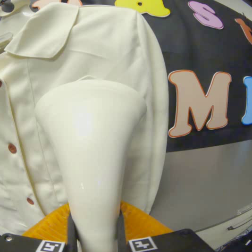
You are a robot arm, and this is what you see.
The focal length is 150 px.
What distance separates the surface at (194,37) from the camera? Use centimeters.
43 centimeters

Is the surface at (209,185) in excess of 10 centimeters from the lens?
yes

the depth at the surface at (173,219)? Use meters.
0.20 meters

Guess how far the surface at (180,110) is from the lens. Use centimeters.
53 centimeters

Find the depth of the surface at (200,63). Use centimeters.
47 centimeters

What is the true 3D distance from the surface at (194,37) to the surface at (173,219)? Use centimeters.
63 centimeters

